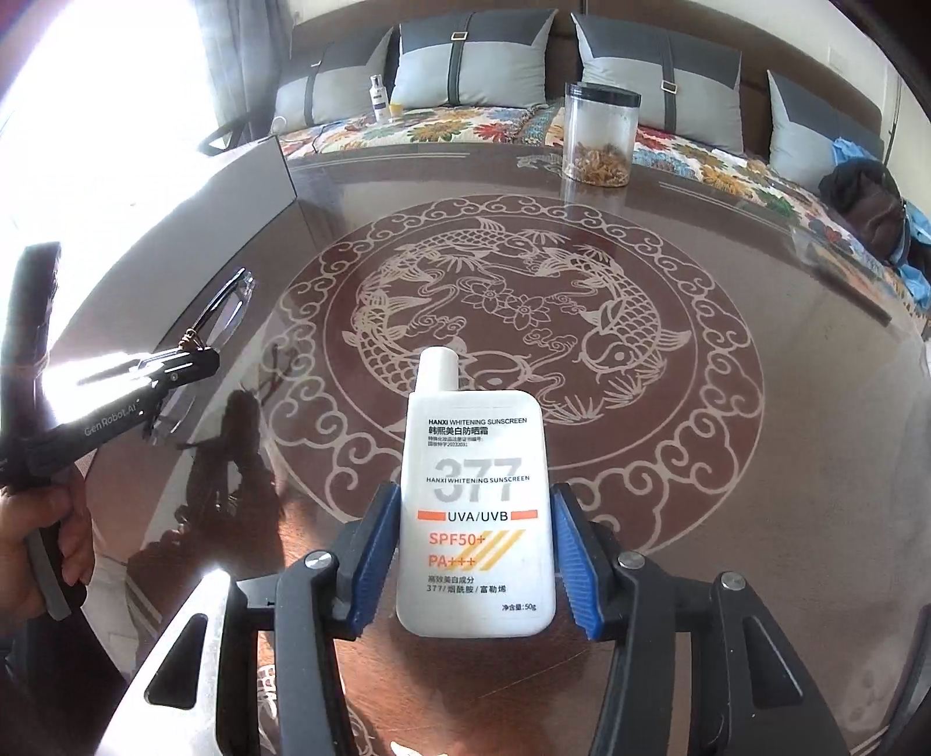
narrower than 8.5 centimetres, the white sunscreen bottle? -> yes
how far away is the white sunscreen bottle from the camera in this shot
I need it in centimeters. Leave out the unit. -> 10.5
